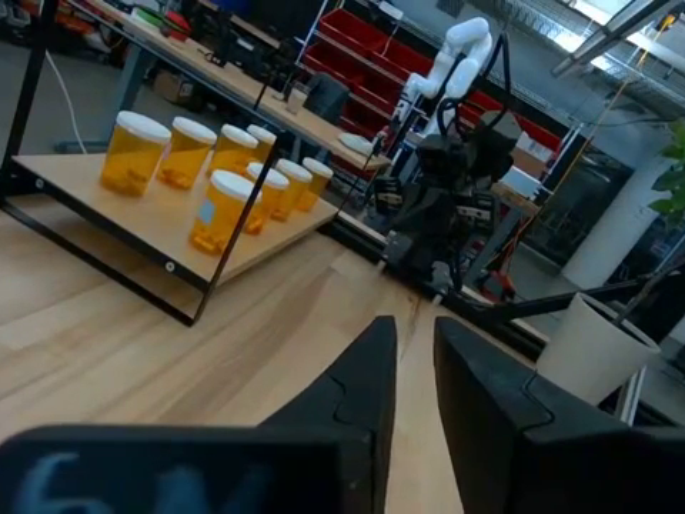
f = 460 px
(1) Estimate the camera's range to the point at (318, 100). Answer in feet.
Solution: 9.4
(2) Guess how far the point at (630, 237) is from the lens. Answer in feet.
Solution: 12.3
(3) What distance separates the point at (500, 356) from the camera? Answer in feet.
Solution: 0.3
(4) Find the depth of the point at (678, 32). Answer in feet.
Solution: 11.8
(5) How far is the point at (318, 100) to the point at (650, 159)? Answer in feet.
Solution: 10.0
